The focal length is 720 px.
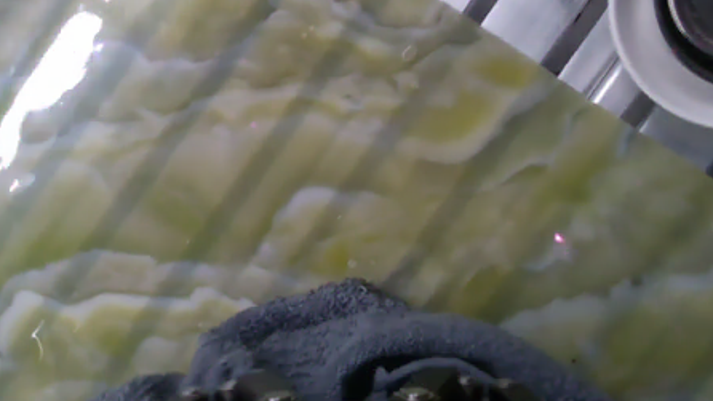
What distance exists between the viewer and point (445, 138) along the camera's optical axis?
31.0 cm

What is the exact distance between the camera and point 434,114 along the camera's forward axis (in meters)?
0.311

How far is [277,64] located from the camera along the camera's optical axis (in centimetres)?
32.0

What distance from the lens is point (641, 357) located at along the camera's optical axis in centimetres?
29.9

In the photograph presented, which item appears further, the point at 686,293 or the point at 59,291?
the point at 59,291

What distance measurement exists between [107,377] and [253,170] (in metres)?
0.113

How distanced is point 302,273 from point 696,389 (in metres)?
0.169

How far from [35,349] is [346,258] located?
147mm

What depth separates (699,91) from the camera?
28.3cm

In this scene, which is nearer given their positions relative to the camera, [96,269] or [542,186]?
[542,186]

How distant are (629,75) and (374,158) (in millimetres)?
112

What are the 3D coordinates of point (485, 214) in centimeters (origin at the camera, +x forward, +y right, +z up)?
(30.8, 5.5, -0.6)

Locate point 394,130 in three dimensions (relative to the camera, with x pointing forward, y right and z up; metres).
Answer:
(0.313, 0.016, 0.031)

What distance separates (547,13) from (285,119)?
12.2 cm

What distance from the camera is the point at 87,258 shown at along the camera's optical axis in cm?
32.8

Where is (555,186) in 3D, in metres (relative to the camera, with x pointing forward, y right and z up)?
(0.304, 0.084, 0.006)

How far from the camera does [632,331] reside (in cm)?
30.0

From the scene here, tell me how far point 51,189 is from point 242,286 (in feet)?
0.325

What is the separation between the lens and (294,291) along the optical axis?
31.7 cm

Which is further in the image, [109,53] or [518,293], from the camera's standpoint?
[109,53]

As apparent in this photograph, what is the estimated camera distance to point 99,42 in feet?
1.081
